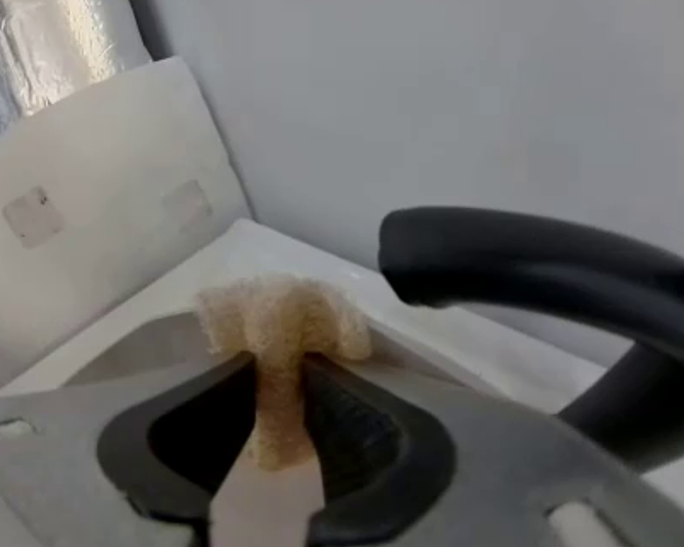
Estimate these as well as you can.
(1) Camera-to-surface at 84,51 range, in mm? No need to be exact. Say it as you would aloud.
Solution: one hundred forty-four millimetres
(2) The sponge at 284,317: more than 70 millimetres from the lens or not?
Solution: yes
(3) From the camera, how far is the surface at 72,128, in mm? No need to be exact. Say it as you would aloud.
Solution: one hundred forty-nine millimetres
